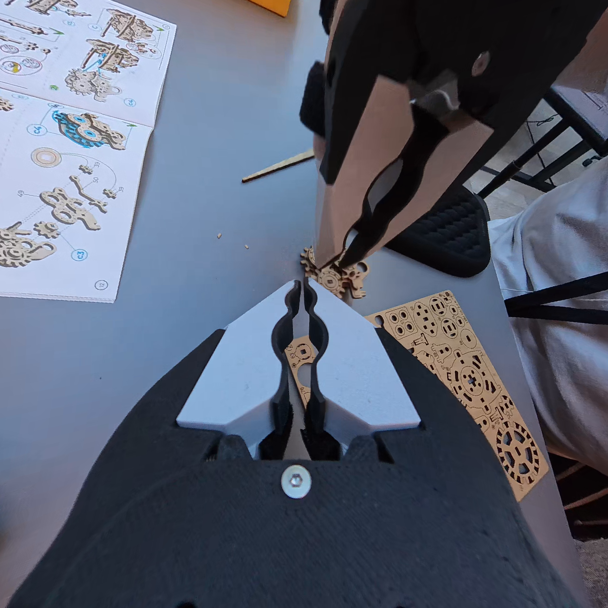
Q1. Along the viewing direction, how far away is the assembly at (x=330, y=279), in cm? Number only.
A1. 20.8

Q2. Looking at this photo, would you say the instruction booklet at (x=66, y=164) is nearer to the camera than the thin wooden stick at (x=279, y=167)?
A2. yes

Q3. How far would I have to move to get from the assembly at (x=330, y=279) to the instruction booklet at (x=66, y=164) in a straight line, in cm? Number only.
A3. 19.7

Q4. Tell me the distance between the camera and the black mat at (x=444, y=230). Measure in cm. Number only.
A4. 25.6

Q5. Tell me how far into the scene the spot at pixel (x=92, y=441) sits, measured from the camera. Measure in cm. Number only.
A5. 12.6

Q6. How far is it from the thin wooden stick at (x=279, y=167) over to the black mat at (x=444, y=230), in cm? Number only.
A6. 17.2

Q7. Now determine: the spot at pixel (x=569, y=584) or the spot at pixel (x=492, y=234), which is farther from the camera?
A7. spot at pixel (x=492, y=234)

Q8. Which of these is closer to the viewer: the spot at pixel (x=151, y=370) or the spot at pixel (x=335, y=291)?
A8. spot at pixel (x=151, y=370)

